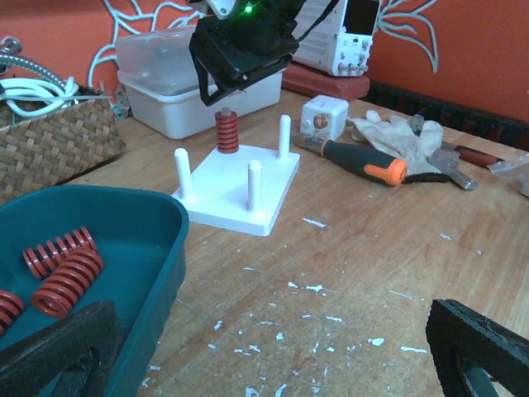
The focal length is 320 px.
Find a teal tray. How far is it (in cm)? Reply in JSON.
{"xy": [138, 227], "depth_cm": 30.3}
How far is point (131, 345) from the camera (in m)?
0.174
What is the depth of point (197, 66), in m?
0.362
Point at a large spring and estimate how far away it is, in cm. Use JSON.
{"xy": [43, 260], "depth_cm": 27.3}
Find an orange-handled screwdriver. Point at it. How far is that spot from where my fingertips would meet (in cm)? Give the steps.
Where the fingertips would meet: pixel (272, 315), depth ≈ 9.5 cm
Orange-handled screwdriver: pixel (366, 161), depth ≈ 41.5 cm
Ahead = object depth - fingertip depth = 41.5 - 9.5 = 32.0 cm
Right of the fingertips ≈ 12.3 cm
Down from the fingertips ≈ -8.6 cm
Distance = sqrt(ahead^2 + right^2 + down^2) = sqrt(32.0^2 + 12.3^2 + (-8.6)^2) = 35.3 cm
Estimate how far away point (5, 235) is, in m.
0.264
